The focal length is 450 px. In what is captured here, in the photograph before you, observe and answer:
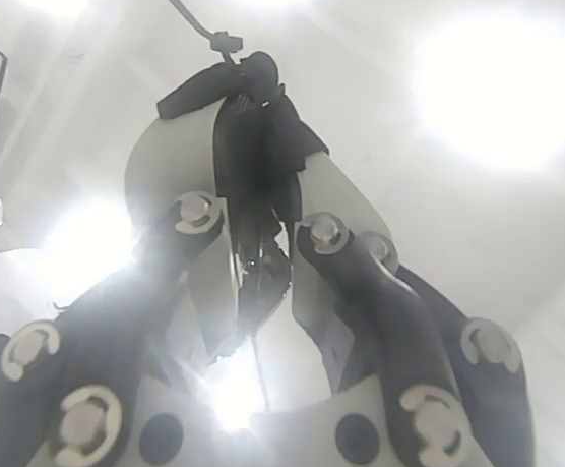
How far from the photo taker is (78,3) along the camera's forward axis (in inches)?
164.33

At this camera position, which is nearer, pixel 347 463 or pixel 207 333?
pixel 347 463

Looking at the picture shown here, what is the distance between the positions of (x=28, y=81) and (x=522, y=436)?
5612 millimetres

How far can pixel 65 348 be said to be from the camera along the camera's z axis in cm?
7.8

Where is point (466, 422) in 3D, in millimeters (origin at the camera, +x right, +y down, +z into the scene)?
(25, 24, 73)

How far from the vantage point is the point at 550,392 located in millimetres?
4420

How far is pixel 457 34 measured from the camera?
11.972 feet

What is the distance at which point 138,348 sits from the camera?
0.258 ft

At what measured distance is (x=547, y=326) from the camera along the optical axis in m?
4.26

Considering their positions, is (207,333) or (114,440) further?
(207,333)

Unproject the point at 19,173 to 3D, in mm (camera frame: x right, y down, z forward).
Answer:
(-2964, -737, 5012)

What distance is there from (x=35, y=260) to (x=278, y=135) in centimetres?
41.7

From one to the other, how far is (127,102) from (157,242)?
4743mm

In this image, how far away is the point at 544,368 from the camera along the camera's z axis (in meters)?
4.38

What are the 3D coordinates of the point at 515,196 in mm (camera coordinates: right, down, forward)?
(2008, -387, 4016)

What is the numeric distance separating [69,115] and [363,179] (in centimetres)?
313.1

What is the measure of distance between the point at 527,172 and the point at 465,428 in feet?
14.45

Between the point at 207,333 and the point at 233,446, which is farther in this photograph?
the point at 207,333

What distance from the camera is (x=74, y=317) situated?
0.268 ft

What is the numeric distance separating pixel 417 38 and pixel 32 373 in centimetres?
426.0

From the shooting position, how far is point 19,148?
490.7 centimetres
